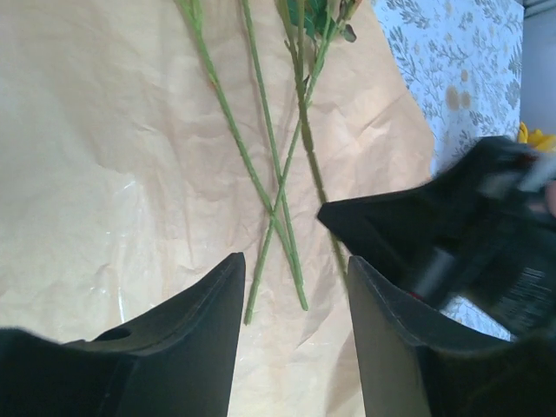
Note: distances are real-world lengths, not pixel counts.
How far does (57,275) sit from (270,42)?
0.922ft

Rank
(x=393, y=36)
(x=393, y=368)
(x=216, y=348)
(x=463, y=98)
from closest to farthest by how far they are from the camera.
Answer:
(x=393, y=368) < (x=216, y=348) < (x=393, y=36) < (x=463, y=98)

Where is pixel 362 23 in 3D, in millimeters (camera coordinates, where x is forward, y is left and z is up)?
(447, -103, 225)

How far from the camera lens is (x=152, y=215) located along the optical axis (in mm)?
309

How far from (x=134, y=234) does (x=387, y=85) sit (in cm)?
35.7

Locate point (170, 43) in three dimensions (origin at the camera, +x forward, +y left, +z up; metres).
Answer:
(0.322, 0.090, 0.139)

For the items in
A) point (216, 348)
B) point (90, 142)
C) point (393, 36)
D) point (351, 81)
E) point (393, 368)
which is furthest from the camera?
point (393, 36)

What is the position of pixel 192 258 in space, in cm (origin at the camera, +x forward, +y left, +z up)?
(33.0, 7.4, -4.3)

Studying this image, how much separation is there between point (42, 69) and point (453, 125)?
53.4 centimetres

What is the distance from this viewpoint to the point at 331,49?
0.420m

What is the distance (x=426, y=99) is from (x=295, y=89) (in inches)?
9.37

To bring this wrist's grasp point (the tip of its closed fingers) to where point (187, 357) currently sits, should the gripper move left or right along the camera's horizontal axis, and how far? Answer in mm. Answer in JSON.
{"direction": "left", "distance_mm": 26}

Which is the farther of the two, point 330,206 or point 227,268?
point 330,206

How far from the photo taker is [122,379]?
0.165ft

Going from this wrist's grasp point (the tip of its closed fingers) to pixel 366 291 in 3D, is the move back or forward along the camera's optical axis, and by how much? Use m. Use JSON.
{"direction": "back", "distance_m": 0.047}

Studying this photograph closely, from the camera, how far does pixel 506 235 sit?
15.7 centimetres

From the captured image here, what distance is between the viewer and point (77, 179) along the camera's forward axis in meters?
0.285

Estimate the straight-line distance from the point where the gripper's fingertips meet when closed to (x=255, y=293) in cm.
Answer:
23.0

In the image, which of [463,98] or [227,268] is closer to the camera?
[227,268]

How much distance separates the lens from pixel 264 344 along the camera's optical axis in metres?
0.377

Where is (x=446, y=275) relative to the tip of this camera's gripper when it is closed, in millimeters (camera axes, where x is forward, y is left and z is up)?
(21, -71, -11)

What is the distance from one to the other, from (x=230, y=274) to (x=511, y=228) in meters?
0.124

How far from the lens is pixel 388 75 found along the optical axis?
47.7 centimetres

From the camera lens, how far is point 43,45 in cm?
27.3

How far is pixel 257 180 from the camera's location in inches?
14.53

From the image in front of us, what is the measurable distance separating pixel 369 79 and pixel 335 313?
0.284 m

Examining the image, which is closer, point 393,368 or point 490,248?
point 393,368
